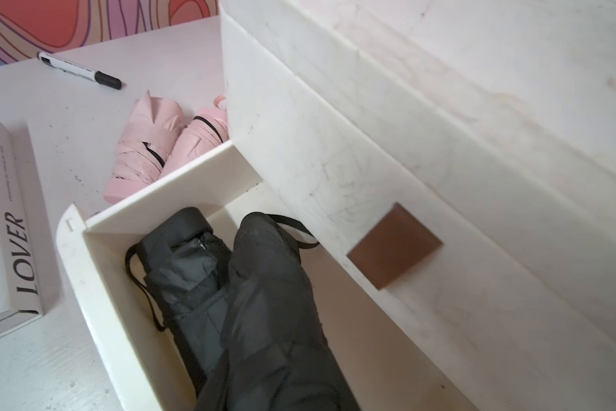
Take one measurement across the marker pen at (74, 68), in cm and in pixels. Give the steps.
Real size ≈ 14.4 cm
Endpoints: (37, 55), (121, 85)
Size in pixels = √((121 − 37)² + (85 − 55)²) = 89 px
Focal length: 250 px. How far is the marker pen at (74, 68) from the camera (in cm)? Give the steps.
Distance = focal length × real size / size in pixels = 250 × 14.4 / 89 = 40.4 cm
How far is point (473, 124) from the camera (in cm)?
6.5
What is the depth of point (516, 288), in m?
0.074
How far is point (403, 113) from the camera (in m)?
0.074
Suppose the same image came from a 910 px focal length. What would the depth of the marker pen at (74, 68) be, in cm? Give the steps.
Distance = focal length × real size / size in pixels = 910 × 14.4 / 89 = 147.2 cm
